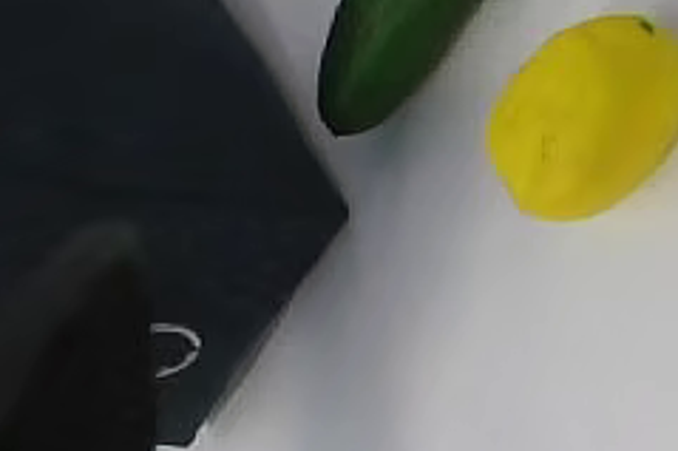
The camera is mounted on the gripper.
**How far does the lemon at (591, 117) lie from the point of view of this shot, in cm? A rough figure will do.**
38

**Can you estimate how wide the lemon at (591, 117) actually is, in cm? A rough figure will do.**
7

